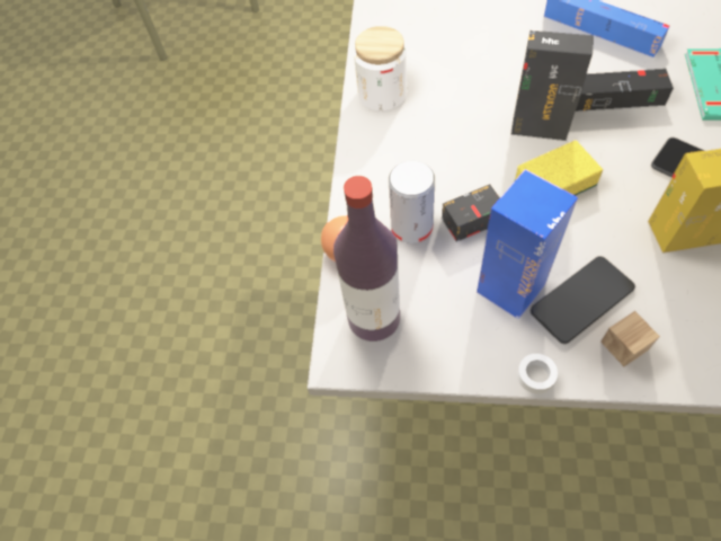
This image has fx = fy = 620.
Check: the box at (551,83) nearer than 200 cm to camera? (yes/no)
yes
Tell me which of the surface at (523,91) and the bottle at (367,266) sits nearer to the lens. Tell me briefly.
The bottle at (367,266), I think.
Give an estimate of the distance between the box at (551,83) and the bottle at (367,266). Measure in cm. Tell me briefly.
Approximately 45 cm.
